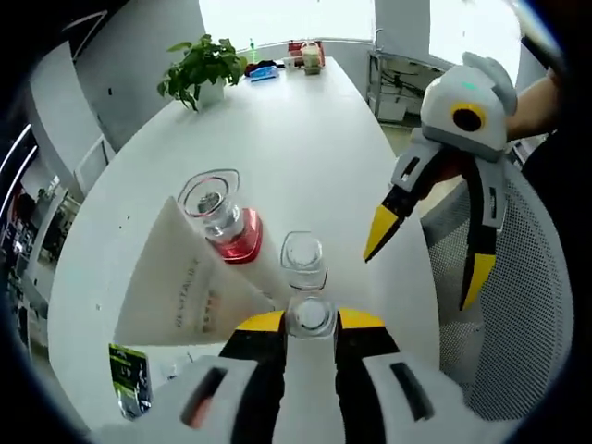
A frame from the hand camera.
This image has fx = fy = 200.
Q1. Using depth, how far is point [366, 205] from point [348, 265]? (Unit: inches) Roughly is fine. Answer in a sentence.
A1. The real-world distance between point [366, 205] and point [348, 265] is approximately 4 inches.

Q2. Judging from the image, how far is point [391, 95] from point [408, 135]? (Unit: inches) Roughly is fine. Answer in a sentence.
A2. Between point [391, 95] and point [408, 135], the distance is 18 inches.

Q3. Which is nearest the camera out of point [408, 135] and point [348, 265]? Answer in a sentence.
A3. Between point [408, 135] and point [348, 265], the lens is nearest to point [348, 265].

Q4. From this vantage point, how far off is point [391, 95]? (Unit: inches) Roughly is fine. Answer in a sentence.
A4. In this image, the depth of point [391, 95] is roughly 58 inches.

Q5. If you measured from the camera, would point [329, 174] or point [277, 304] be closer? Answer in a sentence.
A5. Between point [329, 174] and point [277, 304], the lens is nearest to point [277, 304].

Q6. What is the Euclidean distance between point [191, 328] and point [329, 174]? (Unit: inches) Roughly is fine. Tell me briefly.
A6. Straight-line distance, point [191, 328] to point [329, 174]: 12 inches.

